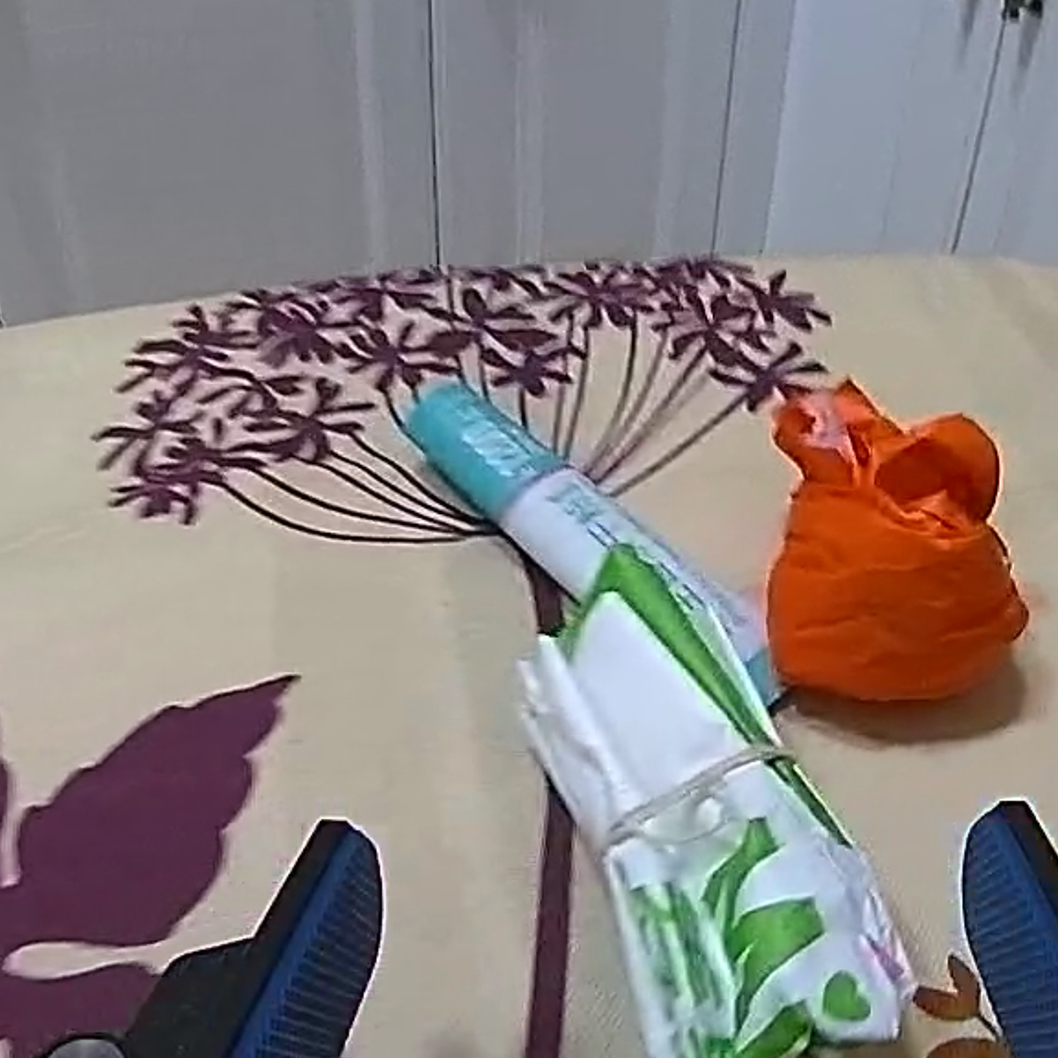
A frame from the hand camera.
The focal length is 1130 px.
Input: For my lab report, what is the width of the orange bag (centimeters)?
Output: Approximately 3.5cm.
